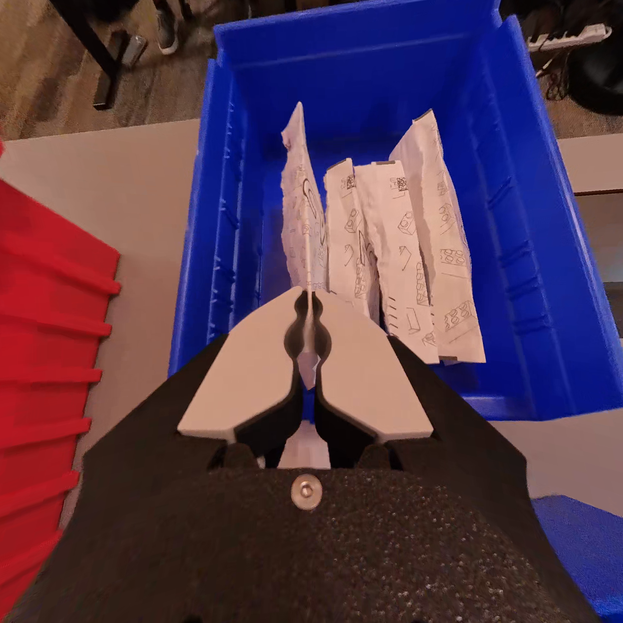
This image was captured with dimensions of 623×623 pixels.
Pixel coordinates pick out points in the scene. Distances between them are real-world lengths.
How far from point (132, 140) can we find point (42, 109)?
201.6cm

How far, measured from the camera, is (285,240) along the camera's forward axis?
0.160m

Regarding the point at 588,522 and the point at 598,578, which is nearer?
the point at 598,578

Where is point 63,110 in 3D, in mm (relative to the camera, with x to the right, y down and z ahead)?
(-1339, -1089, 1413)

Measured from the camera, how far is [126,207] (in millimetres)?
221

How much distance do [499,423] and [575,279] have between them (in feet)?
0.411

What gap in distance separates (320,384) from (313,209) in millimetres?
106

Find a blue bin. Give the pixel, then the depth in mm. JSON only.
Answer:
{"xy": [354, 67], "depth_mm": 225}

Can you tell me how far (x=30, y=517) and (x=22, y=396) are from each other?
68 mm

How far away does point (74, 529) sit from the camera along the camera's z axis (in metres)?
0.047

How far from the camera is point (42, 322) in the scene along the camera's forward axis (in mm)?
147

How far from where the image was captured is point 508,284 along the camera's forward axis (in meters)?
0.174

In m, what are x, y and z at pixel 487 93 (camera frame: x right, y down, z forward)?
(0.128, -0.159, 0.191)

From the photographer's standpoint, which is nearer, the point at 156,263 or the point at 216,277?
the point at 216,277

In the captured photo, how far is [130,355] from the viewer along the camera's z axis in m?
0.187

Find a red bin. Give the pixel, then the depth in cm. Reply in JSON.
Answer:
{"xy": [43, 337], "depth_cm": 15.1}

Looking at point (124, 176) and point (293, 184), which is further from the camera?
point (124, 176)

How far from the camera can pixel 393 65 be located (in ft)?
0.729

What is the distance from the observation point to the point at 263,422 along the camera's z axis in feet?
0.215

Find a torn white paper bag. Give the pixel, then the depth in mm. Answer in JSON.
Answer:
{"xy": [301, 215], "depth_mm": 139}
